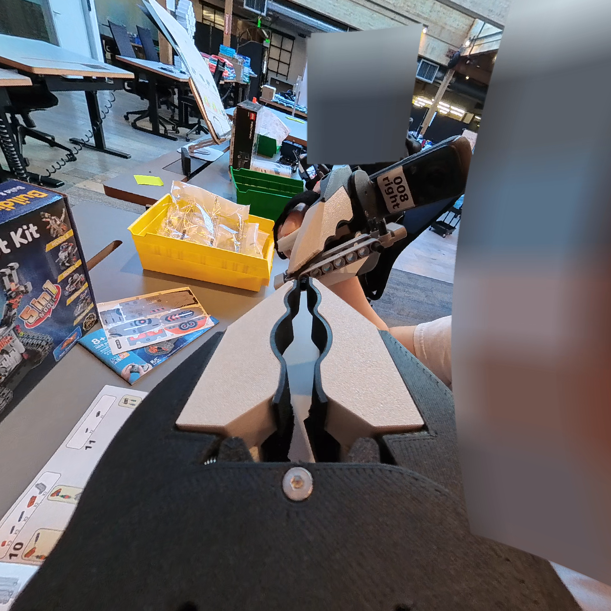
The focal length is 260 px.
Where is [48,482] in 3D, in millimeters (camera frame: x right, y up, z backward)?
(-284, -196, -283)

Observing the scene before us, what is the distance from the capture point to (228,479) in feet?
0.167

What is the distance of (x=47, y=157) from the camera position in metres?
2.292

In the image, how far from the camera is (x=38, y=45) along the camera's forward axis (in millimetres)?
2109

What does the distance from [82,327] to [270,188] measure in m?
0.787

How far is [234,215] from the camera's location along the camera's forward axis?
66.9 cm

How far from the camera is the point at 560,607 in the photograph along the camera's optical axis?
39 mm

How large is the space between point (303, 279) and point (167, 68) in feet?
17.214

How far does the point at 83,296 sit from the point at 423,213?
125.9 cm

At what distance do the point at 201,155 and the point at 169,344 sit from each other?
1128mm

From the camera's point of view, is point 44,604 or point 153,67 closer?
point 44,604

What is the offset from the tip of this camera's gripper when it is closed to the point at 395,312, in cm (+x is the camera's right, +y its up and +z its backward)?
(70.0, -6.8, -184.1)

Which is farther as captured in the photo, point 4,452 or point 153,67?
point 153,67

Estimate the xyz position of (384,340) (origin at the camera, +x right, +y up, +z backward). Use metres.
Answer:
(0.028, -0.012, -0.091)

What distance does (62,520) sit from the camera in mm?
264

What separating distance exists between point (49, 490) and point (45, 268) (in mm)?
252

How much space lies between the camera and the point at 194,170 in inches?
42.05

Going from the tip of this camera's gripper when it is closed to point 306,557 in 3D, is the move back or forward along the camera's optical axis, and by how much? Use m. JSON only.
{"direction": "back", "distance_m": 0.111}

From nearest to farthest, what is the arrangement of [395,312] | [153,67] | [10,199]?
[10,199] < [395,312] < [153,67]

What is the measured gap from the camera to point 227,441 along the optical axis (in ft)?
0.199

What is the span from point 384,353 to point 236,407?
0.160 feet

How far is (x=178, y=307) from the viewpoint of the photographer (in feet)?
1.714

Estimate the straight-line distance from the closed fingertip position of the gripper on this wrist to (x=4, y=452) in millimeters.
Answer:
416

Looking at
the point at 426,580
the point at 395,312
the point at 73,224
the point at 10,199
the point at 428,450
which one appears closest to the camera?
the point at 426,580

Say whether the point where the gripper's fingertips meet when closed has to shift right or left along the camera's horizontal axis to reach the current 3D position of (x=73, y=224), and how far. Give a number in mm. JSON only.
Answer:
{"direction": "left", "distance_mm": 305}

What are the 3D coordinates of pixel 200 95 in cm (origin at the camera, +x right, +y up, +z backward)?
(-41.8, 83.4, -101.9)

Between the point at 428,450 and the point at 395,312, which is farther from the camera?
the point at 395,312
